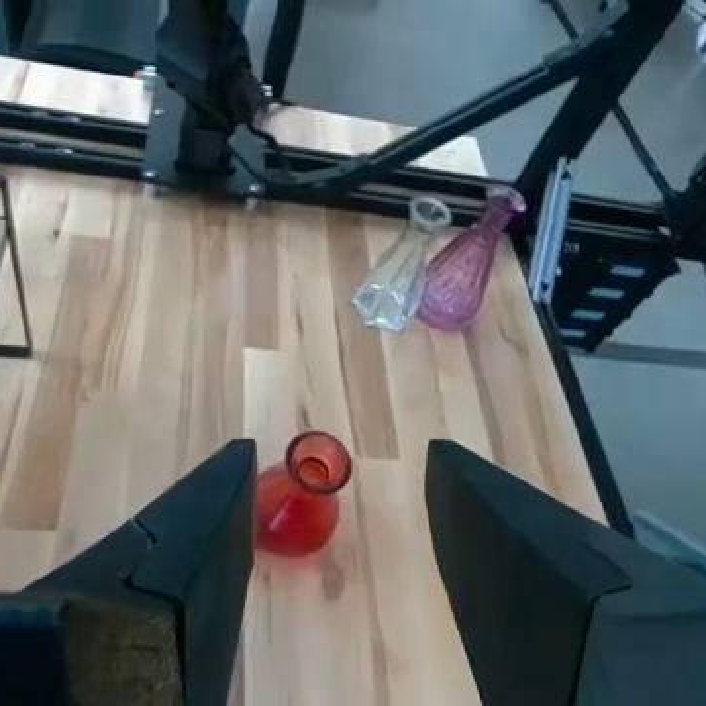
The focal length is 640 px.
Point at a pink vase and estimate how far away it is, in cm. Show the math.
Location: (459, 267)
Opposite edges: (435, 328), (499, 186)
Apparent size = √((499 - 435)² + (328 - 186)²) = 156 px
True size ≈ 14.9 cm
Distance = focal length × true size / apparent size = 640 × 14.9 / 156 = 61.1 cm
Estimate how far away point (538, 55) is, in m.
3.070
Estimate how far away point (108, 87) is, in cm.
74.7
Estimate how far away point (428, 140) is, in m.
0.657
